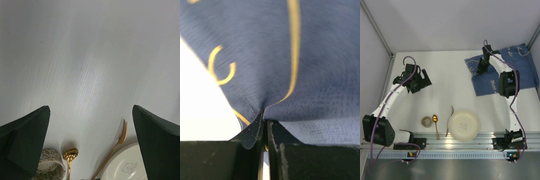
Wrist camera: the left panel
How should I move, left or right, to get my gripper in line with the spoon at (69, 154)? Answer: Left, no doubt.
